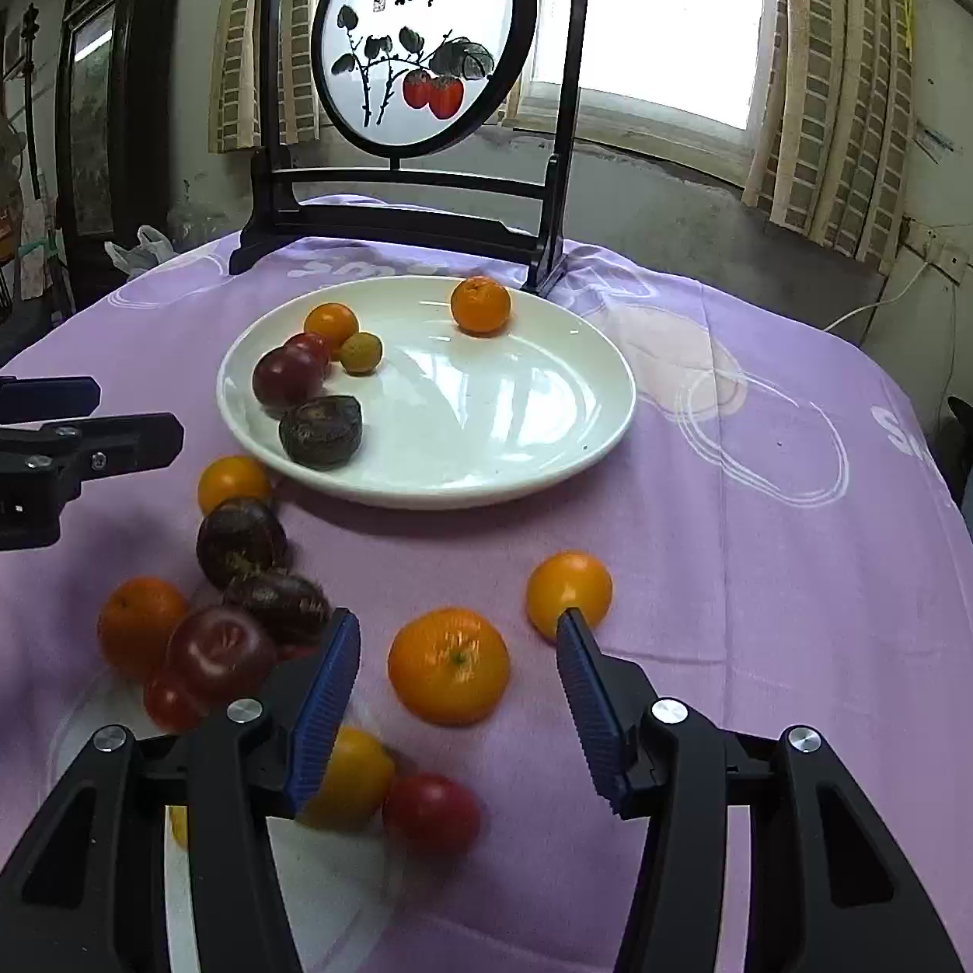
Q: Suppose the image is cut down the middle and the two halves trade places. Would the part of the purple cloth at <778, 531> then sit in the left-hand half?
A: Yes
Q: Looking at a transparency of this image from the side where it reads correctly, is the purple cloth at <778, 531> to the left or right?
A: Right
